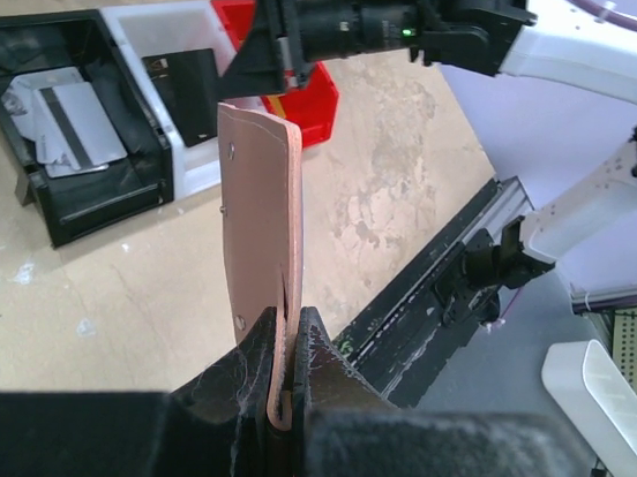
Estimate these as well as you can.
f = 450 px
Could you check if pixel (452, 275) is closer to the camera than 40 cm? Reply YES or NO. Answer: NO
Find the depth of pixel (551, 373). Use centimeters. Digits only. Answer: 79.3
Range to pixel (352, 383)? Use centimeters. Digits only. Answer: 8.4
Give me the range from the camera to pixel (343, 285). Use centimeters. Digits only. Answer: 59.8
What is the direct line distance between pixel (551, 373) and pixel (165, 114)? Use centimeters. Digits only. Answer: 76.2
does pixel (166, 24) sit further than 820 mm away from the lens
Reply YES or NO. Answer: NO
